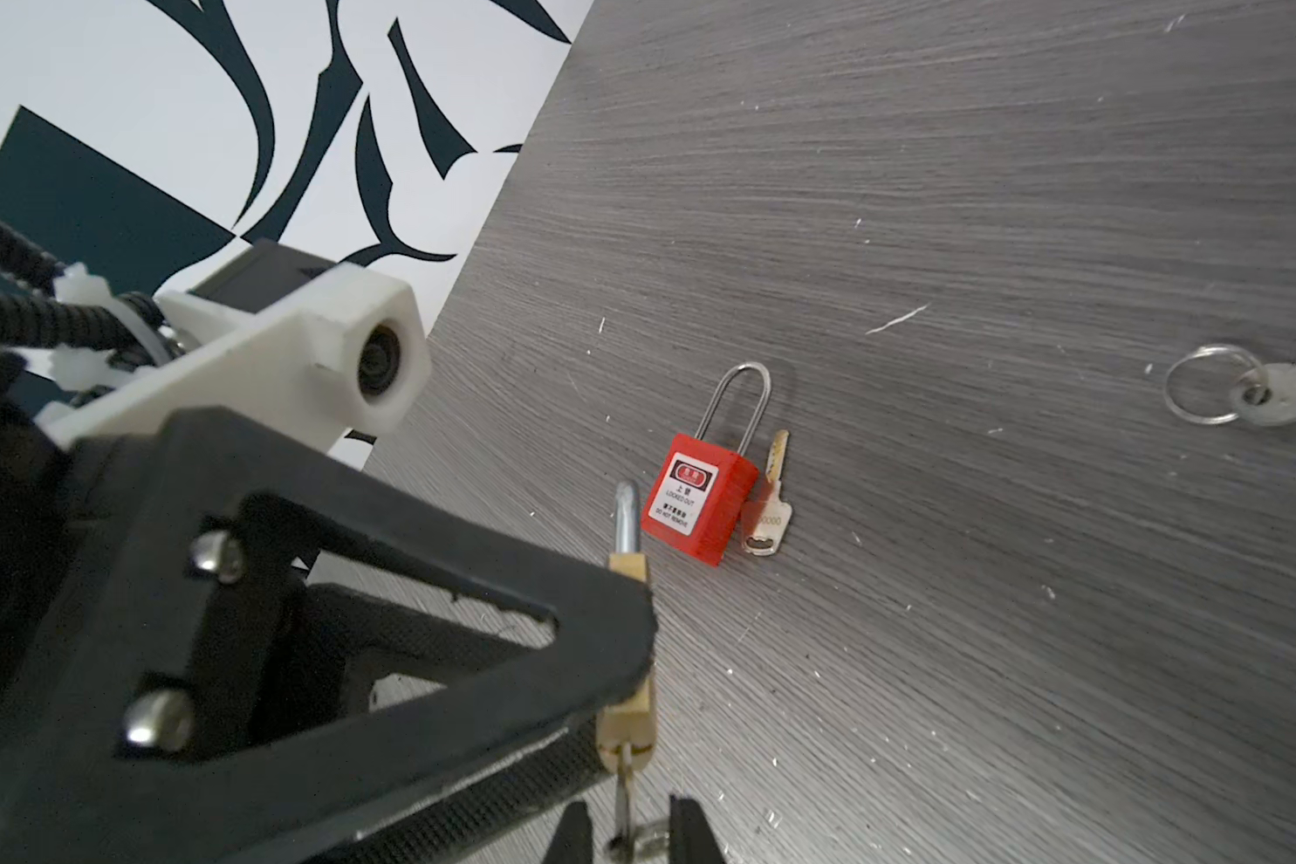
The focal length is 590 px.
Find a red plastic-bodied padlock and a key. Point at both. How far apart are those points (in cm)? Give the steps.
Red plastic-bodied padlock: at (708, 478), depth ≈ 25.3 cm
Key: at (766, 515), depth ≈ 24.9 cm
Offset in the image plane ≈ 2.8 cm
Depth offset = 25.3 - 24.9 = 0.4 cm
Straight-line distance = √(offset in the image plane² + depth offset²) = √(2.8² + 0.4²) = 2.8 cm
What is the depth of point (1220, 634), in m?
0.15
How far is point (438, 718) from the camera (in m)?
0.08
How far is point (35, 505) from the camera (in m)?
0.08
